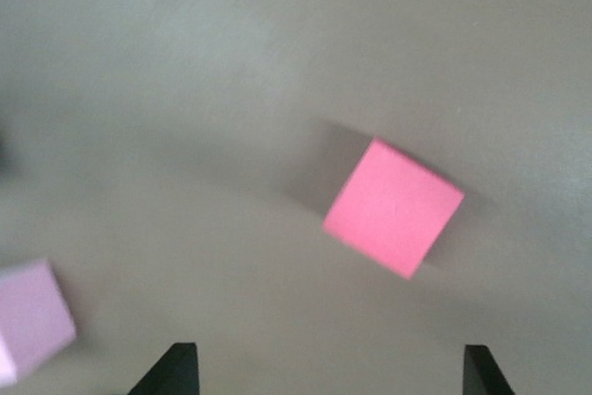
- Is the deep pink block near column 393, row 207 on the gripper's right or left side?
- Right
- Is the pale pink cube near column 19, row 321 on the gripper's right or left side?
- Left
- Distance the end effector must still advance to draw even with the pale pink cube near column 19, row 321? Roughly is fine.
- Approx. 14 cm
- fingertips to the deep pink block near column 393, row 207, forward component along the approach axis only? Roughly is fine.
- Approx. 10 cm
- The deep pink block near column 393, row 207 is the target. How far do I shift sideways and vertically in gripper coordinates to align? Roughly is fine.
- 3 cm right, then 5 cm up
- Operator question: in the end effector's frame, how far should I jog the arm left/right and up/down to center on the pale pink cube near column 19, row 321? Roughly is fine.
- 21 cm left, then 3 cm down
